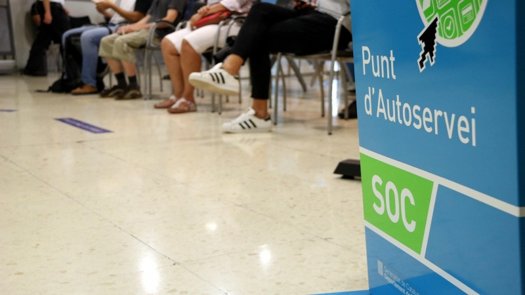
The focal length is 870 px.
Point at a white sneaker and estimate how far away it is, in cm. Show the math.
Location: (215, 80)
Edges: (189, 76), (239, 85)
Apparent span = √((239 − 189)² + (85 − 76)²) = 51 px
True span ≈ 25.5 cm
Distance from the camera = focal length × true span / apparent span = 870 × 25.5 / 51 = 435.0 cm
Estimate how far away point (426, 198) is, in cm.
251.2
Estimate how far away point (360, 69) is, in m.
2.653
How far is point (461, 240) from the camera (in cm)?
244.3
